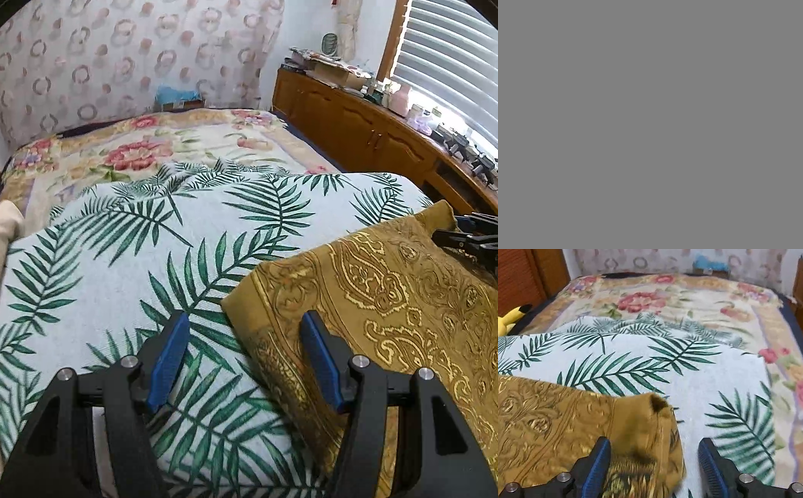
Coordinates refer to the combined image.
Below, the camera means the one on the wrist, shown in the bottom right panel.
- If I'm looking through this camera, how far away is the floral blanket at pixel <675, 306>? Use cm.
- Roughly 85.8 centimetres from the viewpoint.
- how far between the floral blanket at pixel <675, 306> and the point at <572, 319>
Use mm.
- I'd say 515 millimetres.
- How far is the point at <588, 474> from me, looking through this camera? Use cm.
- Around 7.5 centimetres.
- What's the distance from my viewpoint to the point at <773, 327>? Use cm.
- About 68.9 centimetres from the camera.
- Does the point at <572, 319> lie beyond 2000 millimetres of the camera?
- No.
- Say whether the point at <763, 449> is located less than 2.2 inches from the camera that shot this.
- No.
